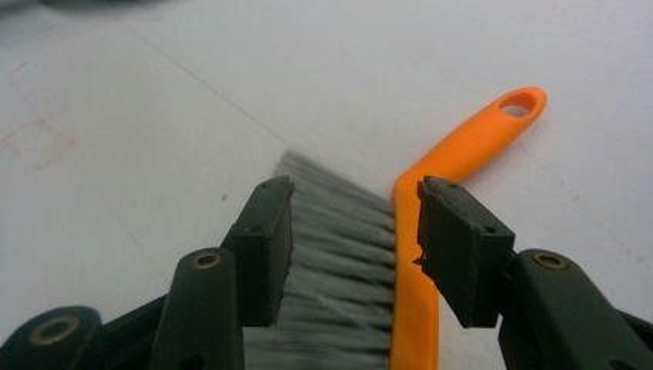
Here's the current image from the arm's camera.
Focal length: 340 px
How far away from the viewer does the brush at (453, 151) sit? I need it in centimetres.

roughly 17.6 centimetres

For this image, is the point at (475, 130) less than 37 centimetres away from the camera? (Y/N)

Y

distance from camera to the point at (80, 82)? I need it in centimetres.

roughly 23.6 centimetres

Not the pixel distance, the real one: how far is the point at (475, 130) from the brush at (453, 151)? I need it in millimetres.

roughly 19 millimetres

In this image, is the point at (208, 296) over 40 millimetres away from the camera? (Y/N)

Y

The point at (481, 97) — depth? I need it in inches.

roughly 8.4 inches

